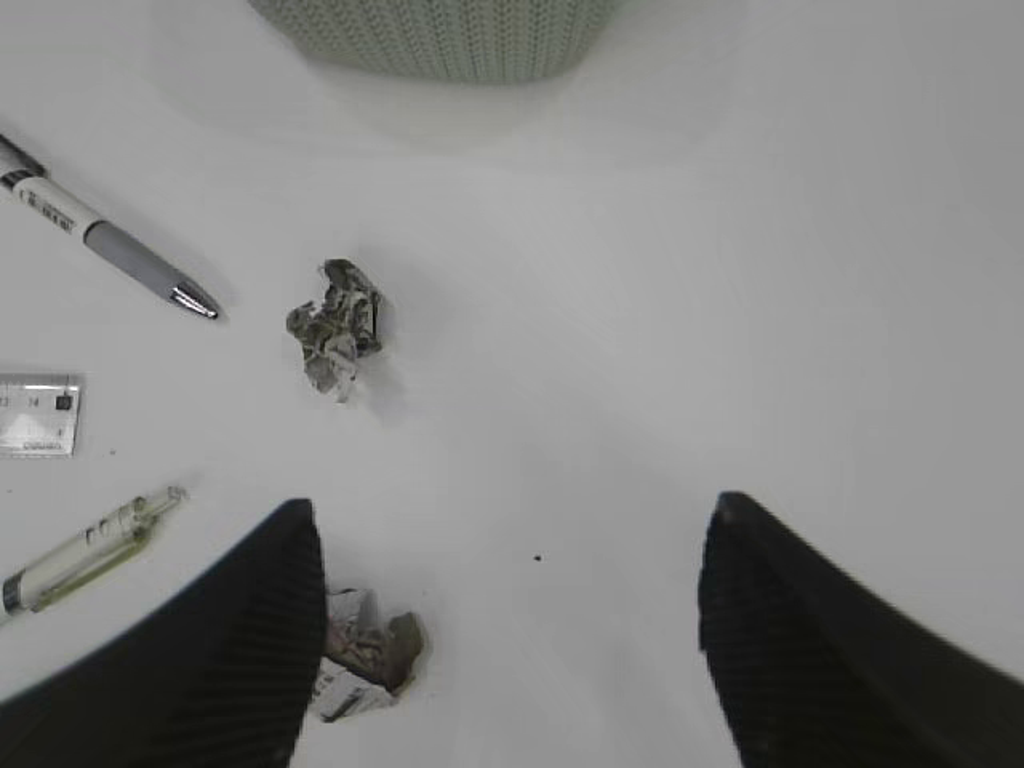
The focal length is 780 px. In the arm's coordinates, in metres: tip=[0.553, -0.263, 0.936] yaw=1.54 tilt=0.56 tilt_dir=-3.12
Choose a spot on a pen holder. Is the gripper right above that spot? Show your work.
Pen holder: pixel (468, 40)
Spot straight below the gripper: (513, 483)
Error right in the picture ≈ -0.013 m
Error up in the picture ≈ 0.144 m
Picture right, in the arm's axes = (cos(yaw), sin(yaw)) = (cos(1.54), sin(1.54)) = (0.031, 1.000)
Picture up, in the arm's axes = (-sin(yaw), cos(yaw)) = (-1.000, 0.031)
Move = error right × picture right + error up × picture up = -0.013 × (0.031, 1.000) + 0.144 × (-1.000, 0.031) = (-0.144, -0.009) m
Target = tip + move = (0.553, -0.263) + (-0.144, -0.009) = (0.409, -0.272) m
Length of the move = √((-0.144)² + (-0.009)²) = 0.144 m
Lined up (within 0.02 m)? 0.144 ≥ 0.02, so no
